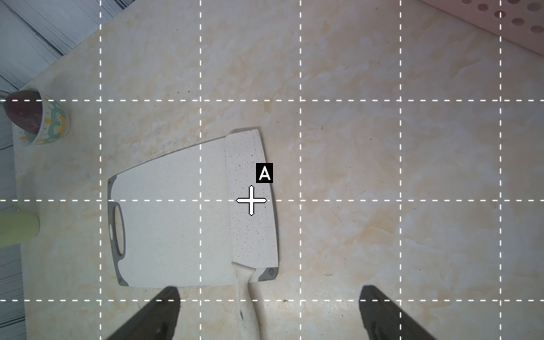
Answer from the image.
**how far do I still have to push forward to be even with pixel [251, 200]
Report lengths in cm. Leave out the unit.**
16.5

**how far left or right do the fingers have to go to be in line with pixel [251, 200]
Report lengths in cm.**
left by 2.7

